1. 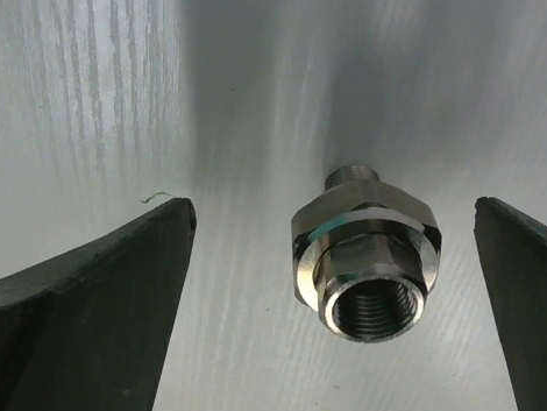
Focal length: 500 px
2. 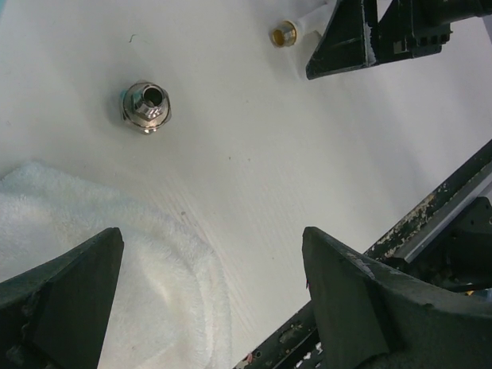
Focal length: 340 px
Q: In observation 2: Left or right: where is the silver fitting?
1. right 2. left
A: 2
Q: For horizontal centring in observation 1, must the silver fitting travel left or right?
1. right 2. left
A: 2
